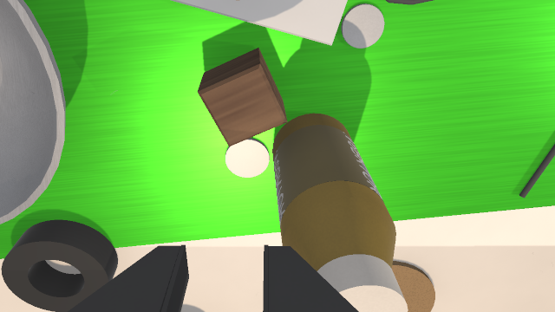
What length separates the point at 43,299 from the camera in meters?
0.238

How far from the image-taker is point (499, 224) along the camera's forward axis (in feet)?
0.845

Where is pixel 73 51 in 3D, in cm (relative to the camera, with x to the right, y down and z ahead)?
(-9.8, -5.0, 18.3)

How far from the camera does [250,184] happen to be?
0.228 meters

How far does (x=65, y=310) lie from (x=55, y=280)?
0.066 ft

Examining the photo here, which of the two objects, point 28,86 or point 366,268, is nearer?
point 366,268

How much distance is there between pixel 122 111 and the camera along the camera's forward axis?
20.0 centimetres

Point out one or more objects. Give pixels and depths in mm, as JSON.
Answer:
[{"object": "cube", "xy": [242, 97], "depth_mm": 168}, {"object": "coin", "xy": [247, 158], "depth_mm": 216}, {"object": "bottle", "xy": [336, 212], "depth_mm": 137}]

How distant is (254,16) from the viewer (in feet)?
0.516

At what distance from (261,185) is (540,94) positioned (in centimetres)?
16.4

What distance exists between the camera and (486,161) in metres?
0.231

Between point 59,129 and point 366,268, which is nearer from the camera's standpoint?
point 366,268

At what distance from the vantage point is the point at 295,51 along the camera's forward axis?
0.624 feet

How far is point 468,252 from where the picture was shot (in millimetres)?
269

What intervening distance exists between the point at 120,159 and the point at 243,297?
0.441ft

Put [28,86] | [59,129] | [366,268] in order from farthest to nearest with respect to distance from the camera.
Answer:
[28,86] → [59,129] → [366,268]

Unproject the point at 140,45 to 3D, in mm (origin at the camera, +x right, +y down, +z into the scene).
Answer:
(-66, -53, 184)

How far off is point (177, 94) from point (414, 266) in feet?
0.653
